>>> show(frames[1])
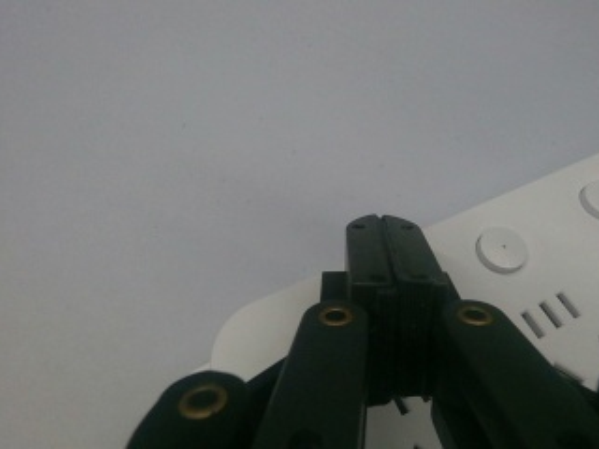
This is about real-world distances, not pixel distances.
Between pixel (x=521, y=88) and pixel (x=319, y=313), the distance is 197 mm.
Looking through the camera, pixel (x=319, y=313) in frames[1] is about 72 mm away.
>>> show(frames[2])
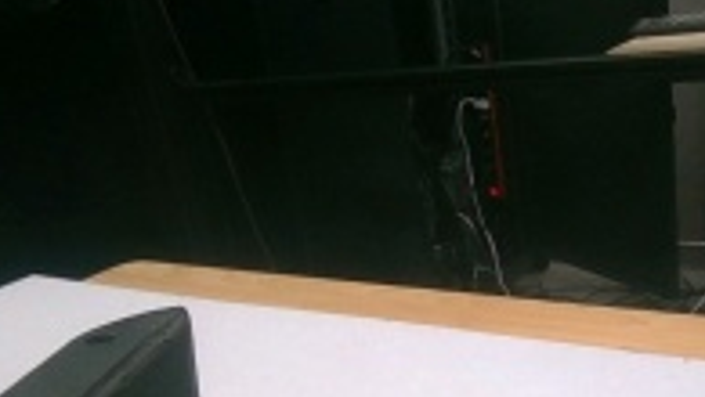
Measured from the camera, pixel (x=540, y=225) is 2249 mm away.
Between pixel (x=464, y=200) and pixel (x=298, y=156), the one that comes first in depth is pixel (x=298, y=156).
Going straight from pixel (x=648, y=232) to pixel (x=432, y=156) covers 613 mm.
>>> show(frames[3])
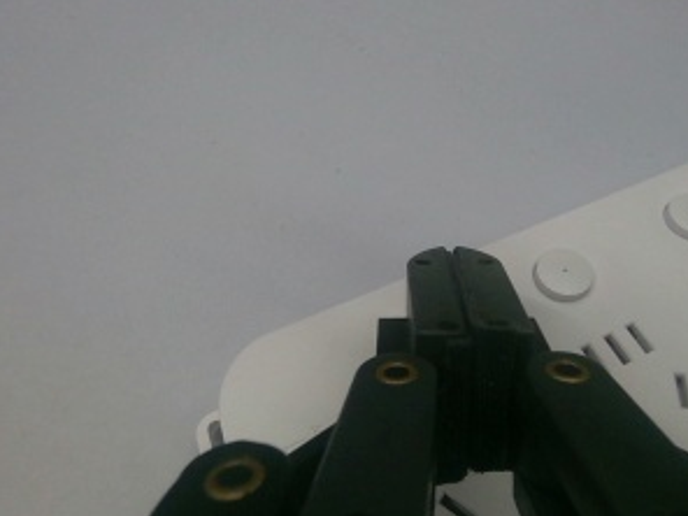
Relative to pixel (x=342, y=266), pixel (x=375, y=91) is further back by 51 mm.
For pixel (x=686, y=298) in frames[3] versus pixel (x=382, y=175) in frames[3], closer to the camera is pixel (x=686, y=298) in frames[3].
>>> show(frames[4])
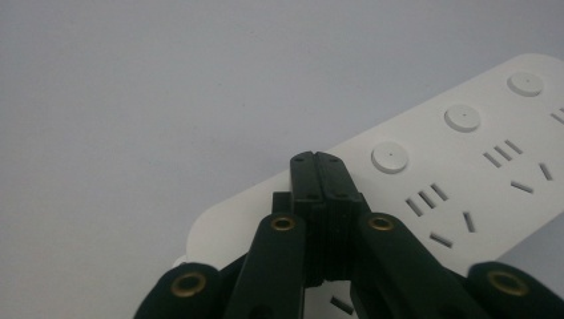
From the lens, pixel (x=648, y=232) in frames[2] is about 2014 mm away.
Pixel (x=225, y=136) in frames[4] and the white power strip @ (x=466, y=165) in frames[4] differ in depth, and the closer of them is the white power strip @ (x=466, y=165) in frames[4].
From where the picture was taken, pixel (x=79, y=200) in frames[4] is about 151 mm away.
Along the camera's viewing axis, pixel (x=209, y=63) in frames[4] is 213 mm out.
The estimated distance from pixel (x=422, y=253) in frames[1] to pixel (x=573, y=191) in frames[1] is 83 mm.
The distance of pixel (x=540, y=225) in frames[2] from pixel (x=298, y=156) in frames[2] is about 838 mm.
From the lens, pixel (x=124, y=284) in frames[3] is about 178 mm away.
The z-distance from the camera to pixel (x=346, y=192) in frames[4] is 78 mm.
